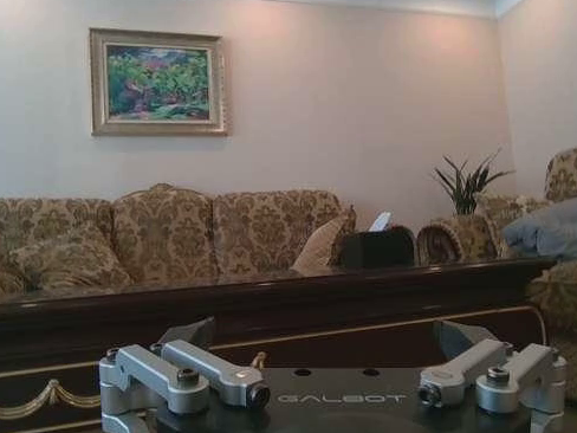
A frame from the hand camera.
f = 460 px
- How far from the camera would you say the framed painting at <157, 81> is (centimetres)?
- Around 290.5 centimetres.
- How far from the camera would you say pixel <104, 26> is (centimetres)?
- Around 286.8 centimetres.
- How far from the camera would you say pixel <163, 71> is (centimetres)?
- Around 292.0 centimetres.
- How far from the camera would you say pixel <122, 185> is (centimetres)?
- Around 279.8 centimetres.
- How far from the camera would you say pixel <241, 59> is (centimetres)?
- Around 307.2 centimetres.
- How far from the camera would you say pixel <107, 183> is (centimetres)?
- Around 277.8 centimetres.
